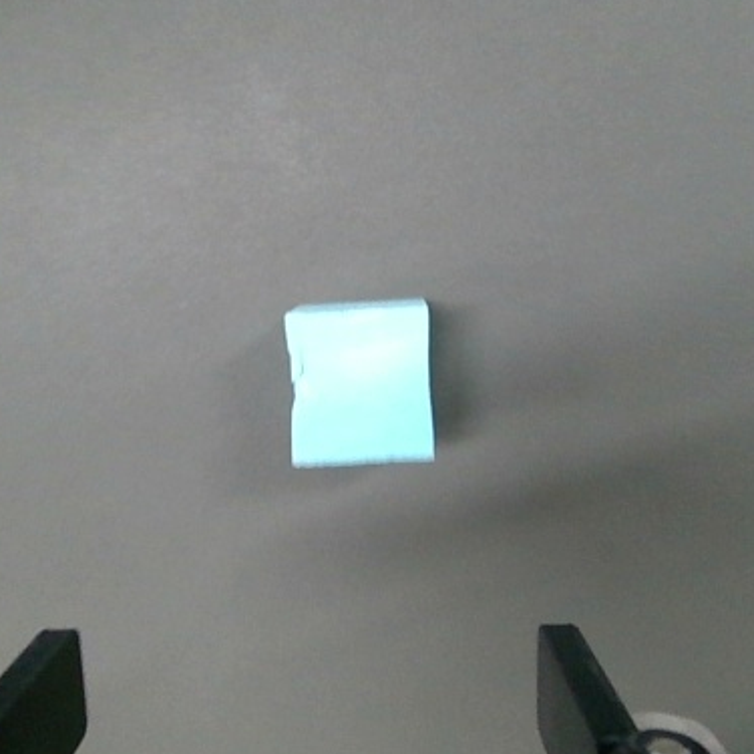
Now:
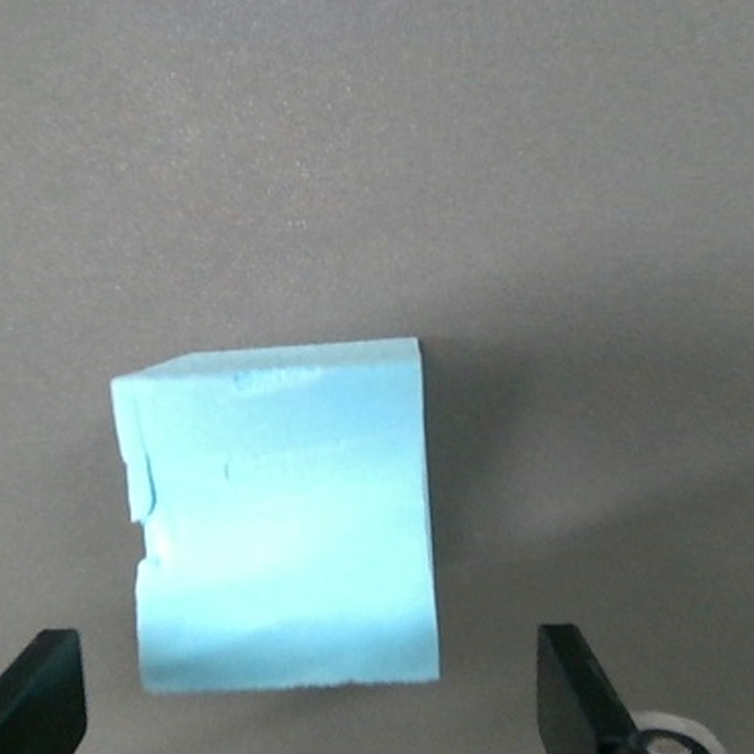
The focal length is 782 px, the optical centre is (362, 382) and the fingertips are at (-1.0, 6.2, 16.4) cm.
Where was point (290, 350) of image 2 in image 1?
[361, 303]
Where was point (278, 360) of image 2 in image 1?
[359, 306]
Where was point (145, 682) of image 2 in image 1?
[298, 462]
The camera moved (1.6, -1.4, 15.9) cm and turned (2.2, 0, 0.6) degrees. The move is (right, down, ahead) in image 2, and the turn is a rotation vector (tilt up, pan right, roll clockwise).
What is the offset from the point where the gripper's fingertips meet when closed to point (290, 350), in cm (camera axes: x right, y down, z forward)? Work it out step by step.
In image 1: (361, 303)
Lens distortion: small
Corrected for the turn = (361, 303) rotated by (-2.2, 0, -0.6) degrees = (360, 333)
Disparity in x = 360 - 290 = 70 px
Pixels from centre = 360 - 362 = -2 px
Depth = (focal length · move right - pixels from centre · move ahead) / disparity = (782 · 1.6 - (-2) · 15.9) / 70 = (1251.2 - (-31.8)) / 70 = 1283 / 70 = 18.3 cm
Right of the camera = (x - centre x) · depth / focal length = (290 - 362) · 18.3 / 782 = -1.7 cm
Down from the camera = (y - centre y) · depth / focal length = (350 - 382) · 18.3 / 782 = -0.7 cm
Offset = (right, down, depth) - fingertips = (-1.7, -0.7, 18.3) - (-1.0, 6.2, 16.4) = (-0.7, -6.9, 1.9) cm
Between the fingers? no
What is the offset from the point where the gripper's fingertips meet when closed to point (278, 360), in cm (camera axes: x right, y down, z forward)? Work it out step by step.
In image 1: (359, 306)
Lens distortion: small
Corrected for the turn = (359, 306) rotated by (-2.2, 0, -0.6) degrees = (358, 336)
Disparity in x = 358 - 278 = 80 px
Pixels from centre = 358 - 362 = -4 px
Depth = (focal length · move right - pixels from centre · move ahead) / disparity = (782 · 1.6 - (-4) · 15.9) / 80 = (1251.2 - (-63.6)) / 80 = 1314.8 / 80 = 16.4 cm
Right of the camera = (x - centre x) · depth / focal length = (278 - 362) · 16.4 / 782 = -1.8 cm
Down from the camera = (y - centre y) · depth / focal length = (360 - 382) · 16.4 / 782 = -0.5 cm
Offset = (right, down, depth) - fingertips = (-1.8, -0.5, 16.4) - (-1.0, 6.2, 16.4) = (-0.8, -6.7, 0.0) cm
Between the fingers? no
